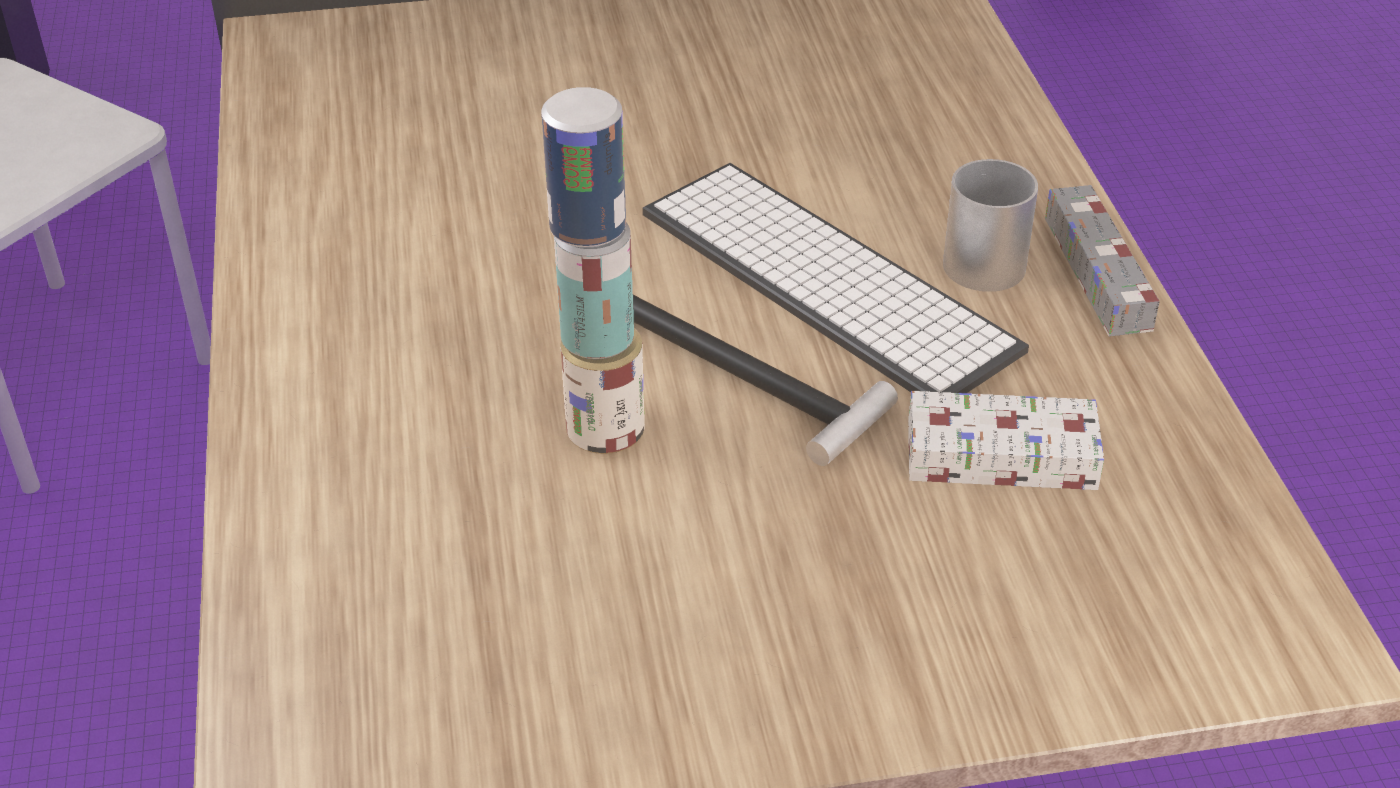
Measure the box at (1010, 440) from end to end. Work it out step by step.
Real size ≈ 17.3 cm
Edge pixels: (909, 435), (1101, 445)
Size in pixels = √((1101 − 909)² + (445 − 435)²) = 192 px
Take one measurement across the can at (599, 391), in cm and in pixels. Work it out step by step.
Real size ≈ 7.2 cm
Edge pixels: (564, 394), (643, 389)
Size in pixels = √((643 − 564)² + (394 − 389)²) = 79 px
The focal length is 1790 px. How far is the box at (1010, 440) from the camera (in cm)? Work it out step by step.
Distance from the camera = focal length × real size / size in pixels = 1790 × 17.3 / 192 = 161.3 cm
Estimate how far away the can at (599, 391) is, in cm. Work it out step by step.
Distance from the camera = focal length × real size / size in pixels = 1790 × 7.2 / 79 = 163.1 cm
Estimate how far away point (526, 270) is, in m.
1.88
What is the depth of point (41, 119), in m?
2.81
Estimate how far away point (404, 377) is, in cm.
175.1
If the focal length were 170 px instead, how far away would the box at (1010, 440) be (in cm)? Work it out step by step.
Distance from the camera = focal length × real size / size in pixels = 170 × 17.3 / 192 = 15.3 cm
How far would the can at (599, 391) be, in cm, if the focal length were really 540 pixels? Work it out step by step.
Distance from the camera = focal length × real size / size in pixels = 540 × 7.2 / 79 = 49.2 cm
